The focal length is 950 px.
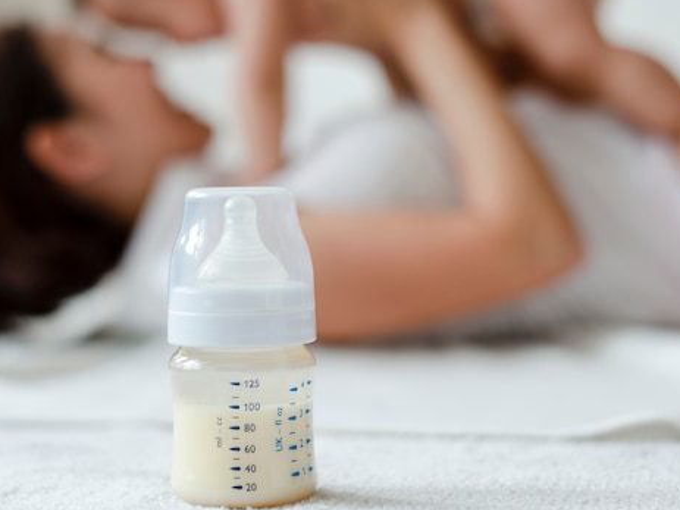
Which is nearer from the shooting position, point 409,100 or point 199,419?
point 199,419

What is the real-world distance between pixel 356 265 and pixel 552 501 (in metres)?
0.55

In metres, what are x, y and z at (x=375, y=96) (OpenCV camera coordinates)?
(0.10, -0.45, 2.69)

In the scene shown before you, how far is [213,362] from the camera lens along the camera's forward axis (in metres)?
0.52

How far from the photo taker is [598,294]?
1220 mm

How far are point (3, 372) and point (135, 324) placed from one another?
1.01 ft

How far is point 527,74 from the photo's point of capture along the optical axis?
1423 millimetres

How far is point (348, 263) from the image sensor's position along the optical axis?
1.05 meters

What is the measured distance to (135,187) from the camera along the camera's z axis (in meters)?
1.44

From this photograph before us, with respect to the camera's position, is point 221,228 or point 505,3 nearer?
point 221,228

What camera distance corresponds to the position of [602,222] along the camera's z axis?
4.00ft

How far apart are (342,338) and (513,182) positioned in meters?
0.28

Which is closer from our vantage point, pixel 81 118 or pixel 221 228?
pixel 221 228

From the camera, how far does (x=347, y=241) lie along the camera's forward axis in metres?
1.06

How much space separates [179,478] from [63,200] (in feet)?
3.14

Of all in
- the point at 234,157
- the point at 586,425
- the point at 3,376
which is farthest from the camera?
the point at 234,157

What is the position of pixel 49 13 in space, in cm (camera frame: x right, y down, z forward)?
(-81, -67, 269)

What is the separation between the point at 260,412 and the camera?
1.67ft

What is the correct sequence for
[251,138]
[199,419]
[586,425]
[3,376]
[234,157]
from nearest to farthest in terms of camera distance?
[199,419] → [586,425] → [3,376] → [251,138] → [234,157]

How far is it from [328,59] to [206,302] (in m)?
2.29

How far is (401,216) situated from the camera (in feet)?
3.55

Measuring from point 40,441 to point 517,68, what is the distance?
96cm

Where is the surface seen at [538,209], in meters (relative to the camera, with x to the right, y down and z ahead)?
(0.23, -0.05, 1.08)
